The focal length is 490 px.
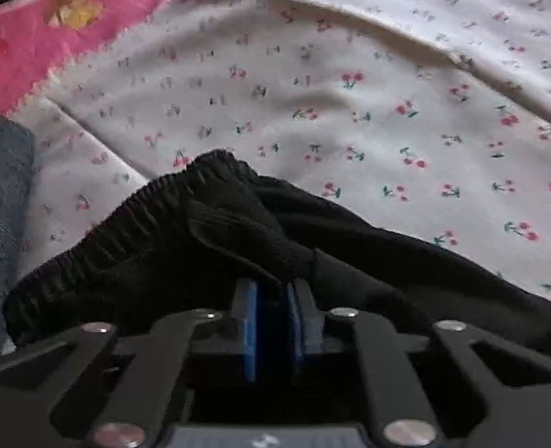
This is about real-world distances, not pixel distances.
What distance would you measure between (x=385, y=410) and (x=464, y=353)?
21 millimetres

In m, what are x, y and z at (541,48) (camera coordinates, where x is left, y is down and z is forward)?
(-0.205, -0.129, 0.321)

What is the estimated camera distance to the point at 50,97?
41.5 centimetres

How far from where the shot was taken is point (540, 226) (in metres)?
0.235

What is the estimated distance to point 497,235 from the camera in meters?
0.236

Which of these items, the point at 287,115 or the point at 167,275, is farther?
the point at 287,115

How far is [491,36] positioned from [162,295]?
31.2 centimetres

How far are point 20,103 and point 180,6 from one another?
18.9cm

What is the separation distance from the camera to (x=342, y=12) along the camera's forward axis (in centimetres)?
36.0

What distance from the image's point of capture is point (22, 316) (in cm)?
18.8

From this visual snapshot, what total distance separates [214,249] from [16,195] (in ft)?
0.746

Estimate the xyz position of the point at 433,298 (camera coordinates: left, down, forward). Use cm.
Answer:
(-5.7, 2.8, 17.1)

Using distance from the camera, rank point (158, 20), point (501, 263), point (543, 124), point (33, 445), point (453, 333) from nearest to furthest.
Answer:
1. point (33, 445)
2. point (453, 333)
3. point (501, 263)
4. point (543, 124)
5. point (158, 20)

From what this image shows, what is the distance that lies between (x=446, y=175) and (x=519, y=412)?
0.732ft

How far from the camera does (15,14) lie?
58.8cm

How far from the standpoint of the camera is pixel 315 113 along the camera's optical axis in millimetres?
310

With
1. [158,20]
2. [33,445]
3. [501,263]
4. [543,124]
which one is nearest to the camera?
[33,445]

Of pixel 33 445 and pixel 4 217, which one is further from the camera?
pixel 4 217

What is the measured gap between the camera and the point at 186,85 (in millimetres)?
367

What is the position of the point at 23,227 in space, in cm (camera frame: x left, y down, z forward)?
(17.9, 0.6, 32.2)

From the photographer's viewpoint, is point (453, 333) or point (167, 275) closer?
point (453, 333)

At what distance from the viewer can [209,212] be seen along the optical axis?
0.596ft
